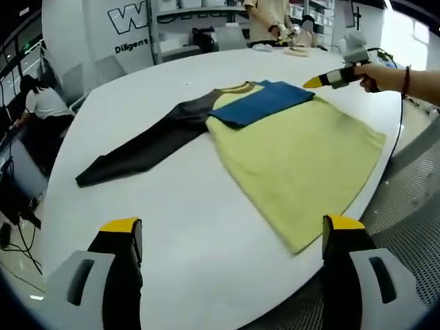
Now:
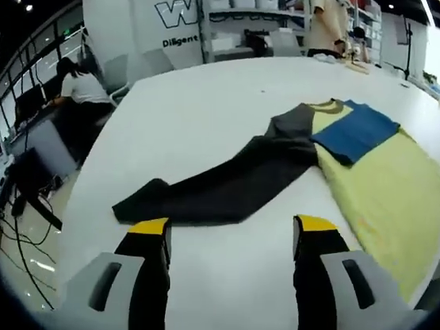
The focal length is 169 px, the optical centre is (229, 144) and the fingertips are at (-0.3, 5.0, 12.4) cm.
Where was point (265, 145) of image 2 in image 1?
[169, 121]
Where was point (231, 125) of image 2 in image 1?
[155, 113]
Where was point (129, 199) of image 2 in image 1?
[85, 171]
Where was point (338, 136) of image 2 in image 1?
[235, 108]
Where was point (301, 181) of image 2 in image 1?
[194, 143]
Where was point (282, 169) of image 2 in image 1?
[180, 136]
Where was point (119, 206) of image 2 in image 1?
[80, 177]
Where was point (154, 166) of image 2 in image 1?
[103, 150]
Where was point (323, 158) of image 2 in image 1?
[211, 125]
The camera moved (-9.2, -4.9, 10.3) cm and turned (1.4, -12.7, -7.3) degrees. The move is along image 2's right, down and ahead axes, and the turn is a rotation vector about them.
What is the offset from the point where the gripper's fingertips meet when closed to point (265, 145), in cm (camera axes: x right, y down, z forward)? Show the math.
In image 1: (169, 121)
Lens distortion: too large to triangulate
Estimated depth: about 23.5 cm
Right of the camera = (x - centre x) * depth / focal length = (265 - 229) * 23.5 / 169 = 5.0 cm
Down from the camera = (y - centre y) * depth / focal length = (145 - 144) * 23.5 / 169 = 0.1 cm
From the fingertips = (right, down, depth) - fingertips = (5.0, 0.1, 23.5) - (-0.3, 5.0, 12.4) = (5.3, -4.9, 11.1) cm
Between the fingers? no
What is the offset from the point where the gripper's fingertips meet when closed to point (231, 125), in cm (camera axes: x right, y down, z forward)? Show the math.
In image 1: (155, 113)
Lens distortion: too large to triangulate
Estimated depth: about 32.7 cm
Right of the camera = (x - centre x) * depth / focal length = (231 - 229) * 32.7 / 169 = 0.4 cm
Down from the camera = (y - centre y) * depth / focal length = (125 - 144) * 32.7 / 169 = -3.7 cm
From the fingertips = (right, down, depth) - fingertips = (0.4, -3.7, 32.7) - (-0.3, 5.0, 12.4) = (0.7, -8.7, 20.3) cm
Between the fingers? no
